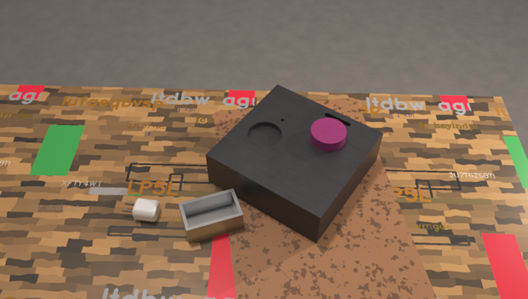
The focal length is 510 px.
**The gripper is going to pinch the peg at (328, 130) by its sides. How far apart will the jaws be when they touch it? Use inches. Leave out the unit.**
2.1

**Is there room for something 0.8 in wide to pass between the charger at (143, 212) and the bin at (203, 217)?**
Yes

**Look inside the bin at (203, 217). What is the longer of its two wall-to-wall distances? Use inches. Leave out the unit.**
2.9

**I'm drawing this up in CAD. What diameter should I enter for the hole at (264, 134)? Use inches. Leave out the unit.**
2.1

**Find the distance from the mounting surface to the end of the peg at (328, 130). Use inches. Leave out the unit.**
0.7

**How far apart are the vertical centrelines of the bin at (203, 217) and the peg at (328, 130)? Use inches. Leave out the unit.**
8.2

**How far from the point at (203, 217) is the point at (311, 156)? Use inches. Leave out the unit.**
7.3

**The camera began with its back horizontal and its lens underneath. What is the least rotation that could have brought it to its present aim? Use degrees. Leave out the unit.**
42

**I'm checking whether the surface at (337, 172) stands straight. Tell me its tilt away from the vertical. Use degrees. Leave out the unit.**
90

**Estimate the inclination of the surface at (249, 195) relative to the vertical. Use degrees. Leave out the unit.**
0

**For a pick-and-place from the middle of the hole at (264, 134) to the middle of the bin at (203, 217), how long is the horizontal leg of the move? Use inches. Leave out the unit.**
5.6

